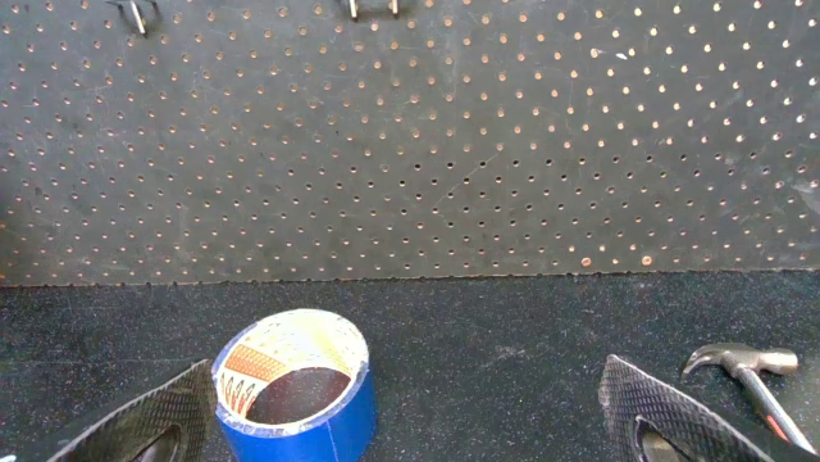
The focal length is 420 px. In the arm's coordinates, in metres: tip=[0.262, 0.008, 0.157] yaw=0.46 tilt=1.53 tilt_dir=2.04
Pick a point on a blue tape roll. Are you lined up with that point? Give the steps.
Blue tape roll: at (297, 384)
Spot straight below the gripper: below the picture
Offset right in the picture ≈ -0.085 m
Offset up in the picture ≈ 0.120 m
Picture right, in the arm's axes = (cos(yaw), sin(yaw)) = (cos(0.46), sin(0.46)) = (0.896, 0.444)
Picture up, in the arm's axes = (-sin(yaw), cos(yaw)) = (-0.444, 0.896)
Move = offset right × picture right + offset up × picture up = -0.085 × (0.896, 0.444) + 0.120 × (-0.444, 0.896) = (-0.129, 0.070) m
New position = tip + move = (0.262, 0.008) + (-0.129, 0.070) = (0.133, 0.078) m
Distance to move = √((-0.129)² + 0.070²) = 0.147 m
Lined up (within 0.02 m)? 0.147 ≥ 0.02, so no
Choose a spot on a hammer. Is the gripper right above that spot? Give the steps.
Hammer: at (751, 376)
Spot straight below the gripper: below the picture
Offset right in the picture ≈ 0.200 m
Offset up in the picture ≈ 0.109 m
Picture right, in the arm's axes = (cos(yaw), sin(yaw)) = (cos(0.46), sin(0.46)) = (0.896, 0.444)
Picture up, in the arm's axes = (-sin(yaw), cos(yaw)) = (-0.444, 0.896)
Move = offset right × picture right + offset up × picture up = 0.200 × (0.896, 0.444) + 0.109 × (-0.444, 0.896) = (0.131, 0.186) m
New position = tip + move = (0.262, 0.008) + (0.131, 0.186) = (0.393, 0.194) m
Distance to move = √(0.131² + 0.186²) = 0.228 m
Lined up (within 0.02 m)? 0.228 ≥ 0.02, so no
